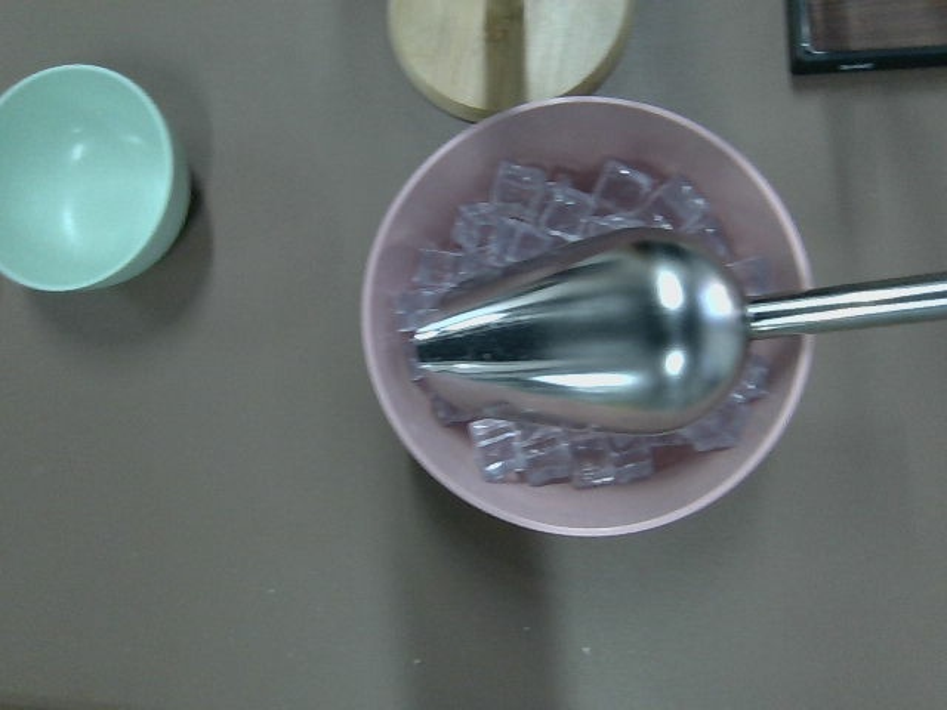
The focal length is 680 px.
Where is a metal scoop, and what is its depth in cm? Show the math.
Pixel: (619, 332)
Endpoints: (665, 429), (690, 246)
Size in pixels = sqrt((690 - 665)^2 + (429 - 246)^2) = 185 px
Physical size ≈ 8.0 cm
Distance = focal length * physical size / size in pixels = 680 * 8.0 / 185 = 29.4 cm
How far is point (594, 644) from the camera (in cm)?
38.5
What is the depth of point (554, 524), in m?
0.30
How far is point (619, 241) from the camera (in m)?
0.30
